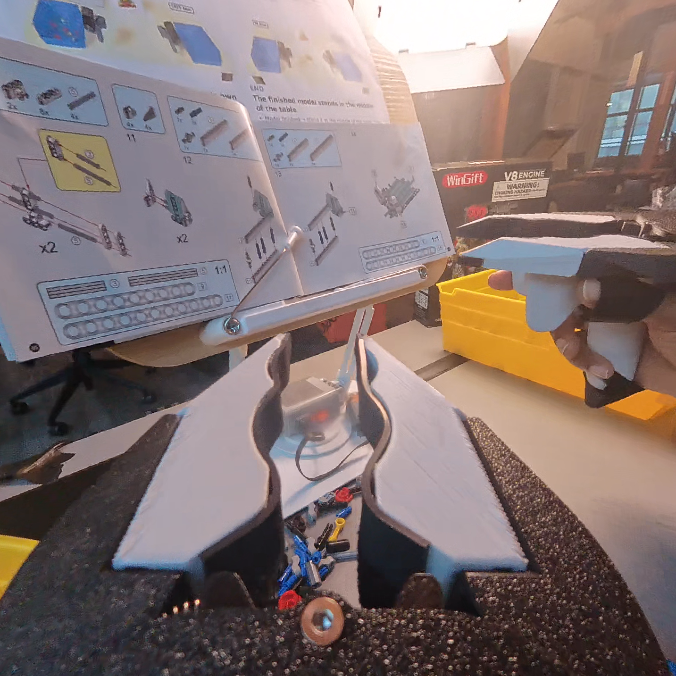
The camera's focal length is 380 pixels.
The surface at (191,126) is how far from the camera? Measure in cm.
23.1 cm
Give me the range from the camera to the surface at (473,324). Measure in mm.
529 mm
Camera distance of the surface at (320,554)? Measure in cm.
25.0 cm
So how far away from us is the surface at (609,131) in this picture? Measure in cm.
443.7 cm
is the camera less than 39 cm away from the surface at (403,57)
no
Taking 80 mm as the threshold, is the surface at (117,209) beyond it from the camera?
yes
